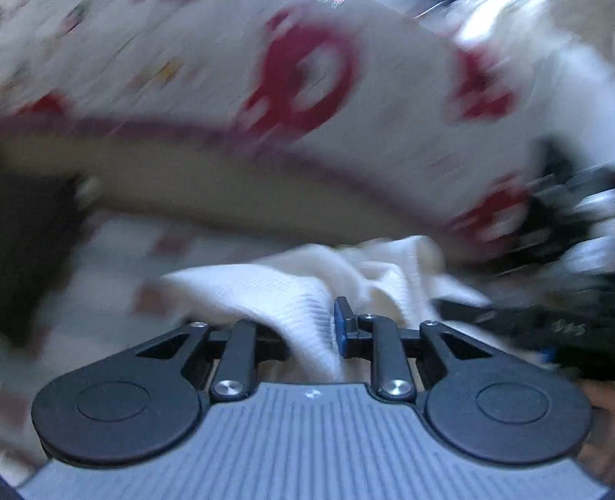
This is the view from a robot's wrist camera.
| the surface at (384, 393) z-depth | 2.4in |
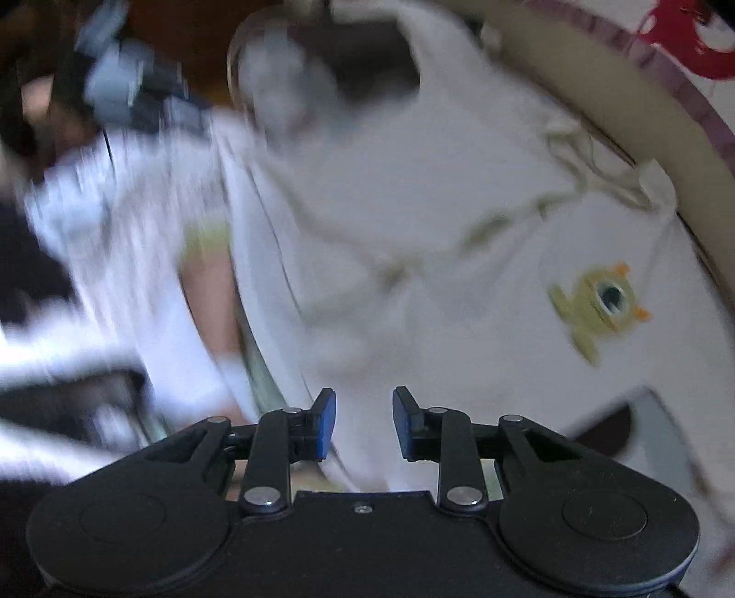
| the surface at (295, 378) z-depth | 15.0in |
